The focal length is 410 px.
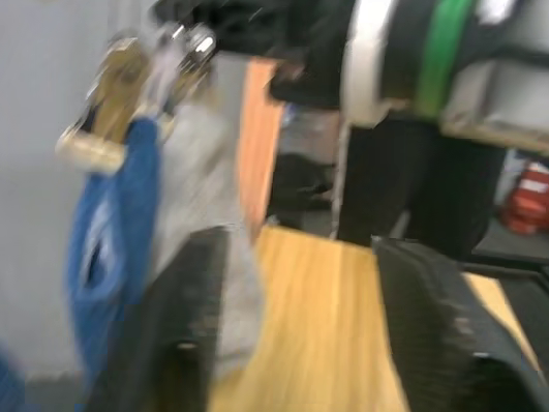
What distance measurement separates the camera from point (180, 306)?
0.068 m

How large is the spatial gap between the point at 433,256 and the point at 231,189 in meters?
0.135

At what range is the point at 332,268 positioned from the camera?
52.6 cm

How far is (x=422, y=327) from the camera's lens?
0.240 ft

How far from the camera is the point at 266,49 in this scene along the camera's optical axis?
6.26 inches

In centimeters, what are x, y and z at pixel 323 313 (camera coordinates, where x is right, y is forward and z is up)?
(5.3, 44.7, -11.9)

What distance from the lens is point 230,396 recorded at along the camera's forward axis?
345 millimetres

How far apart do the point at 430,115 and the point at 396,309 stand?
0.101 meters

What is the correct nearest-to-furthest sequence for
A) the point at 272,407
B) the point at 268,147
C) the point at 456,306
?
the point at 456,306
the point at 272,407
the point at 268,147

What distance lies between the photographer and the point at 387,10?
0.139 m

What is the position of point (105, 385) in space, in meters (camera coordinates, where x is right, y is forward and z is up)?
(-0.023, 0.054, -0.024)

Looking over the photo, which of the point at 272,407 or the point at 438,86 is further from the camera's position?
the point at 272,407

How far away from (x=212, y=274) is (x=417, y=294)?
0.039m

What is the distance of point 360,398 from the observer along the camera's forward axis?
347 mm

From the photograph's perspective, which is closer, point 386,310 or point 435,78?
point 386,310

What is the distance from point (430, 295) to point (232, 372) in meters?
0.331

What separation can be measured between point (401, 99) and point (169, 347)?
0.428ft

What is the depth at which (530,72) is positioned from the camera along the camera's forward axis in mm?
145

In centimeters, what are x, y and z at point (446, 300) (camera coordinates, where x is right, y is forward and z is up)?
(3.0, 7.1, -1.7)

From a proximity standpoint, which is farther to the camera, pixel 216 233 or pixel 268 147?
pixel 268 147

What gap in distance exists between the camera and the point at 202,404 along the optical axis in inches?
2.45

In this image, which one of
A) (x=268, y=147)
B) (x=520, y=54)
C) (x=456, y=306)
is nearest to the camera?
(x=456, y=306)
